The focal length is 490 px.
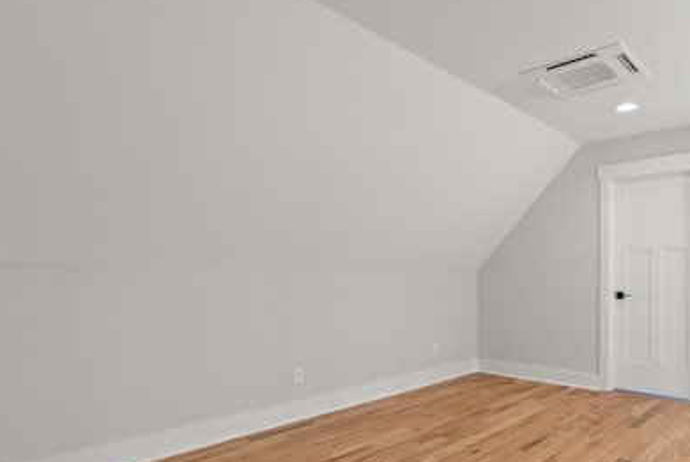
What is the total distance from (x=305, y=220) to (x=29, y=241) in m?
1.53

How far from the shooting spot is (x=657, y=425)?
3089 millimetres

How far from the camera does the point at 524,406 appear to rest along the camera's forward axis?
3.76 metres

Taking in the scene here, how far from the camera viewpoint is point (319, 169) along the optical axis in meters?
3.25

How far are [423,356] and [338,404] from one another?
1170 mm

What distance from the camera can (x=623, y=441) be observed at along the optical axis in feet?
9.24

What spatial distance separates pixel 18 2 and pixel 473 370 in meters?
4.77

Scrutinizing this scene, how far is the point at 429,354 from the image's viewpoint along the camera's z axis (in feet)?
15.8

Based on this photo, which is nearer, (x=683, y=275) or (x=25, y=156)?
(x=25, y=156)

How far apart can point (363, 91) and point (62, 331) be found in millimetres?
2115

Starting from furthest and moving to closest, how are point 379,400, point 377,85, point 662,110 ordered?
point 379,400
point 662,110
point 377,85

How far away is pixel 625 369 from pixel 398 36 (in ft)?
11.6

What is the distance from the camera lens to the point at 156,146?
2641 mm

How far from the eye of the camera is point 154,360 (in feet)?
10.2

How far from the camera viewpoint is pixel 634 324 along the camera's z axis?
4.08m

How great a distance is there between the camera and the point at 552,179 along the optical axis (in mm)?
4754

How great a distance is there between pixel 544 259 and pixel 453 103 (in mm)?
2232

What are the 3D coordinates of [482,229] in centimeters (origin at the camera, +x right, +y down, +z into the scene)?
(142, -1, 484)

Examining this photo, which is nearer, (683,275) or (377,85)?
(377,85)

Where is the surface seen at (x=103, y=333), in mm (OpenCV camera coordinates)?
(-1339, 601, 2961)

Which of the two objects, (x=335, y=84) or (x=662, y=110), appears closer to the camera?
(x=335, y=84)

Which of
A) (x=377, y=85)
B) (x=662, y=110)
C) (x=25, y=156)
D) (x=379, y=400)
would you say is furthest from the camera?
(x=379, y=400)

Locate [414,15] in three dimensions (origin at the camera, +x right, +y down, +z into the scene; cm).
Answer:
(37, -106, 251)
